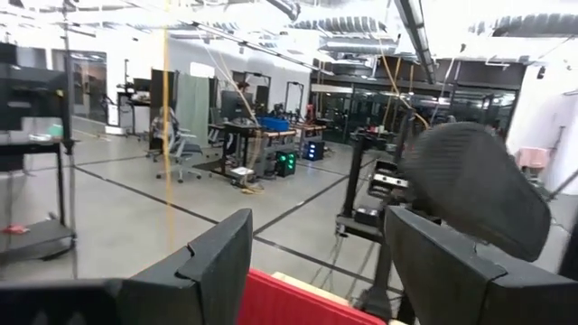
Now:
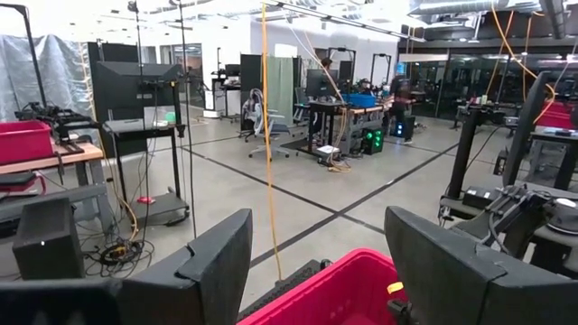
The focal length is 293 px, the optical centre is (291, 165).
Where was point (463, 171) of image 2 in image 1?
[354, 191]
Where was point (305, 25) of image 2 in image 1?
[222, 48]
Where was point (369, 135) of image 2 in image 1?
[283, 158]
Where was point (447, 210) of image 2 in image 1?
[342, 228]
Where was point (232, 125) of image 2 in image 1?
[139, 144]
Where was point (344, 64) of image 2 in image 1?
[261, 89]
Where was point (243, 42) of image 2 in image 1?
[155, 57]
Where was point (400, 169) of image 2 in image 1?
[311, 190]
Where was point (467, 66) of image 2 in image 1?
[369, 99]
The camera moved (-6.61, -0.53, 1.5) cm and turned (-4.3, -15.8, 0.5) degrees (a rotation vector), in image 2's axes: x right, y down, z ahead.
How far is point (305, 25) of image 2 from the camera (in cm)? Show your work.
Same point in image 1: (222, 48)
Lens distortion: small
Without the rotation = (222, 48) rotated by (4.3, 15.8, -0.5) degrees = (302, 25)
Disparity in x = 302 - 305 = -3 px, too small to triangulate
Estimated depth ~ 561.8 cm
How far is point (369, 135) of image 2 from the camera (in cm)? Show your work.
Same point in image 1: (283, 158)
Lens distortion: small
Without the rotation = (283, 158) rotated by (4.3, 15.8, -0.5) degrees = (365, 135)
Disparity in x = 365 - 369 = -4 px, too small to triangulate
Estimated depth ~ 483.7 cm
